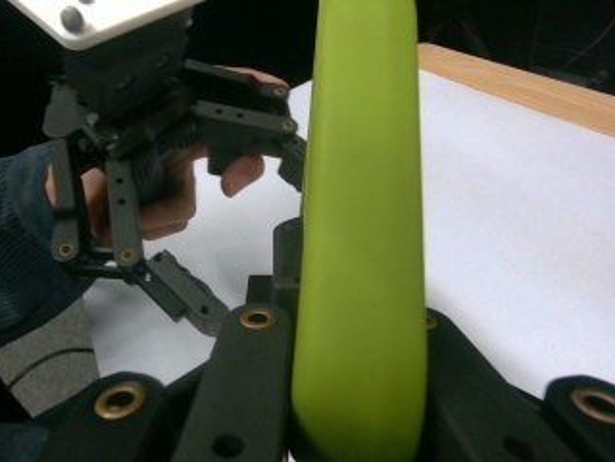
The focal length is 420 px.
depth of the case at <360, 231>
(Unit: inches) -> approximately 2.5 in
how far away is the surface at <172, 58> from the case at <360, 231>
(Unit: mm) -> approximately 160 mm
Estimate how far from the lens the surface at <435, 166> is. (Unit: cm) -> approximately 43.1 cm
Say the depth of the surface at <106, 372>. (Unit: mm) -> approximately 332 mm
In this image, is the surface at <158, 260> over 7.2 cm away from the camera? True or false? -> true
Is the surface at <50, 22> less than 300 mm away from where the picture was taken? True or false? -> true
